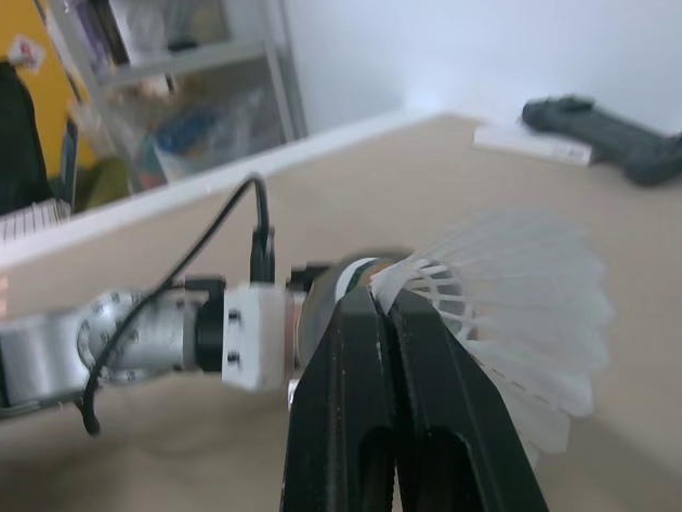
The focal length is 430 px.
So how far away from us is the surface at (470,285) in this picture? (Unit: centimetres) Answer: I'd estimate 12.4 centimetres.
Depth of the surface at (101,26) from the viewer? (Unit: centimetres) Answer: The surface at (101,26) sits about 107.2 centimetres away.
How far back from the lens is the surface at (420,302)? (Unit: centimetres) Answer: 8.1 centimetres from the camera.
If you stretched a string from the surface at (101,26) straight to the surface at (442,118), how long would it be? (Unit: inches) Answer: 35.7 inches
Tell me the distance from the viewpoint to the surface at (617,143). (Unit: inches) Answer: 19.7 inches.
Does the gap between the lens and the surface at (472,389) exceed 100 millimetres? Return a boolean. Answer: False
